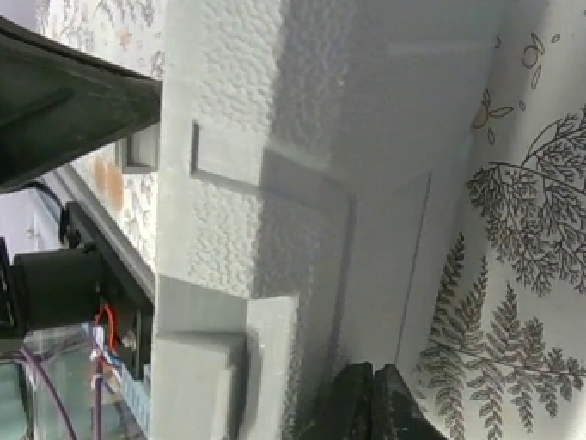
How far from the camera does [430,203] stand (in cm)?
18.9

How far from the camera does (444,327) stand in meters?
0.232

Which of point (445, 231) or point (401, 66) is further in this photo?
point (445, 231)

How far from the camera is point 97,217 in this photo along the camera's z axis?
58.9 centimetres

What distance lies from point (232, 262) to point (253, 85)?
0.031 metres

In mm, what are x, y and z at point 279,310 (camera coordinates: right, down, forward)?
(-2, 17, 129)

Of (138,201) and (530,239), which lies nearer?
(530,239)

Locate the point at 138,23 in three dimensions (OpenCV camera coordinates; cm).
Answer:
(-9.9, -12.7, 46.7)

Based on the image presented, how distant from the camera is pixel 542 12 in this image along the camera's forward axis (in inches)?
7.47

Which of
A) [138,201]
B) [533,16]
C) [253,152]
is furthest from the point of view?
[138,201]

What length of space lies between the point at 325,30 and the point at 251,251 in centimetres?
3.9

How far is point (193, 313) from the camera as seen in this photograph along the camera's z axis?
0.133 metres

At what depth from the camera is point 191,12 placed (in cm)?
11.6

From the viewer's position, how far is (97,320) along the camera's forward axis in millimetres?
573

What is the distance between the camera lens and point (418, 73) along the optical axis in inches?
5.84

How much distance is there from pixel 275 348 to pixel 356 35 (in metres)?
0.060

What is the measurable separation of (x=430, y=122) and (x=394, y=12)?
0.047 m

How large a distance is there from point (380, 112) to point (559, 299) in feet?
0.306

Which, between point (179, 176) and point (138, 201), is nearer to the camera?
point (179, 176)

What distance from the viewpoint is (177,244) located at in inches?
4.99

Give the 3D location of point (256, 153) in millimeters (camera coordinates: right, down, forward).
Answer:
(-6, -11, 115)

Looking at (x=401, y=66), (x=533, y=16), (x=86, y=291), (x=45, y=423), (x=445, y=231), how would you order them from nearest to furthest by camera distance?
(x=401, y=66) < (x=533, y=16) < (x=445, y=231) < (x=86, y=291) < (x=45, y=423)

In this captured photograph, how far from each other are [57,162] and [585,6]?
0.689ft
